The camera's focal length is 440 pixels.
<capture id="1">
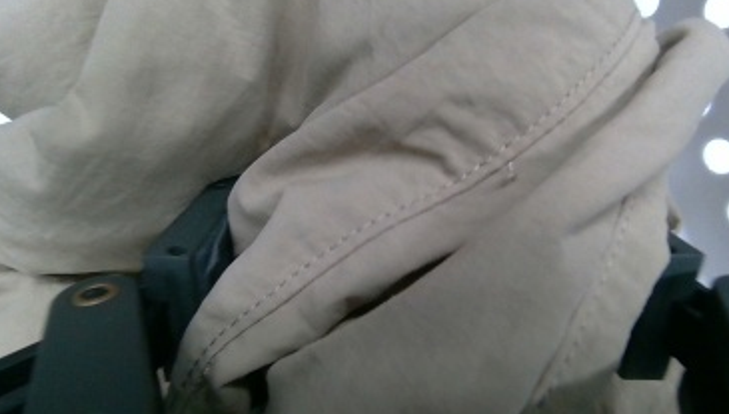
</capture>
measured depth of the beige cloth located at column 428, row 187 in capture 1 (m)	0.07
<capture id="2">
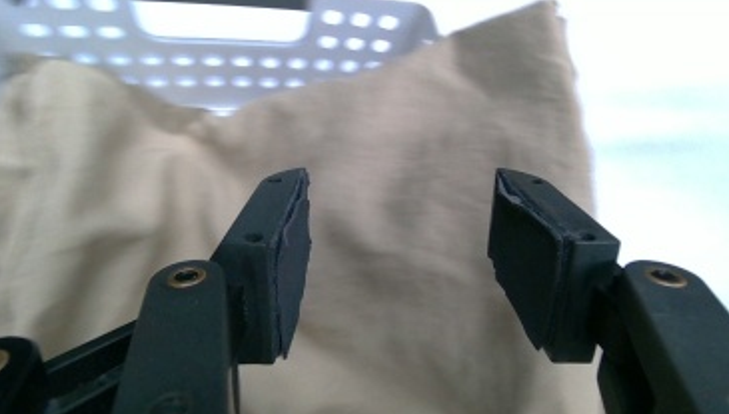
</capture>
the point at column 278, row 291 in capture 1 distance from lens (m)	0.07
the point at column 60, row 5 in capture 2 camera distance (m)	0.19
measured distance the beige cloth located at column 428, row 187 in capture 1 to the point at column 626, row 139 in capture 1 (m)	0.03
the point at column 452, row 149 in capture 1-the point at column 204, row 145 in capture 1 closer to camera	point at column 452, row 149 in capture 1
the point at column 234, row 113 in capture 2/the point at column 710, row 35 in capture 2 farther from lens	point at column 710, row 35 in capture 2
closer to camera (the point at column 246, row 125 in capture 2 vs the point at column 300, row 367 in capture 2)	point at column 300, row 367 in capture 2
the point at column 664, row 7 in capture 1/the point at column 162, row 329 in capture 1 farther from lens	point at column 664, row 7 in capture 1
